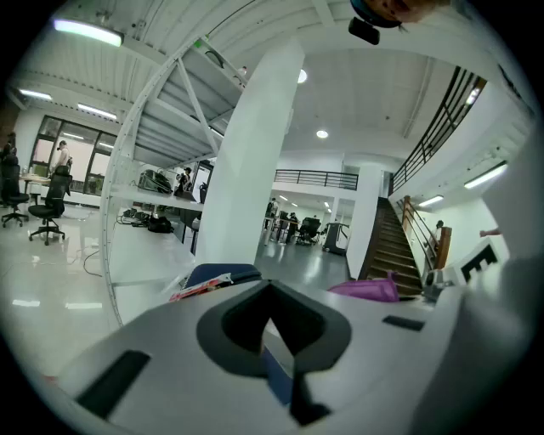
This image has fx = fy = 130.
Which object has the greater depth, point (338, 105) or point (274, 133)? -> point (338, 105)
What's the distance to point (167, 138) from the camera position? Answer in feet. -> 2.3
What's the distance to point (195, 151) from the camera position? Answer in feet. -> 2.9
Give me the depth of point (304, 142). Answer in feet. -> 17.9
